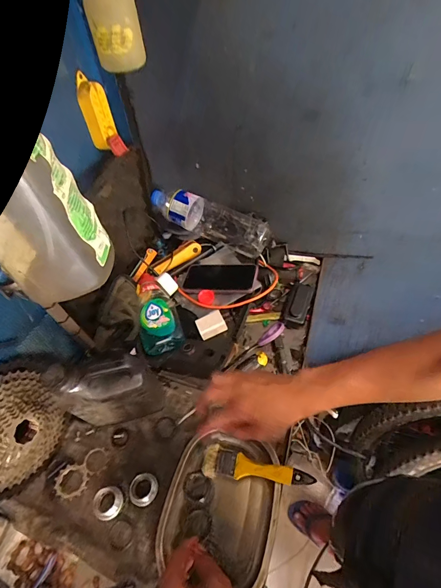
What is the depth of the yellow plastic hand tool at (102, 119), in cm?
56.1
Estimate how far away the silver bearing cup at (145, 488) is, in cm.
50.1
